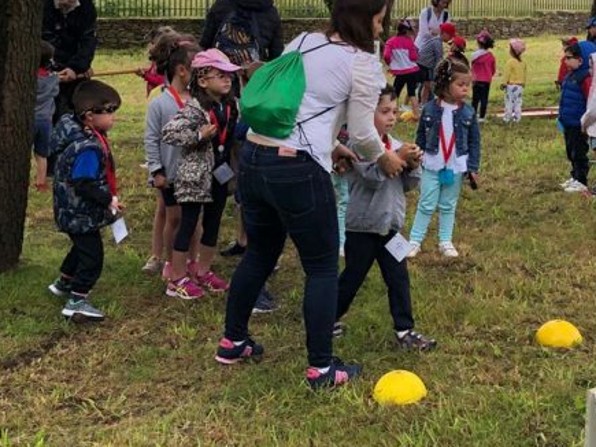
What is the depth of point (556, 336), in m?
5.031
